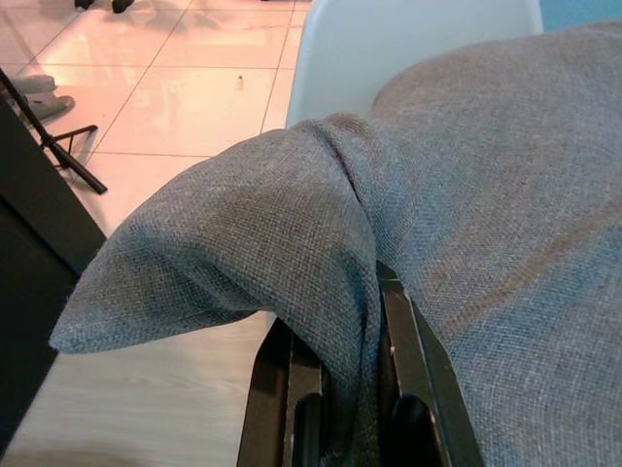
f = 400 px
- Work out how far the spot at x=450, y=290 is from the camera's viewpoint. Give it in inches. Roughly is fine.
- 4 inches
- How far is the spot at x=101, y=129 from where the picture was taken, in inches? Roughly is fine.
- 52 inches
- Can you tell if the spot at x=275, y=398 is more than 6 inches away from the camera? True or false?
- false
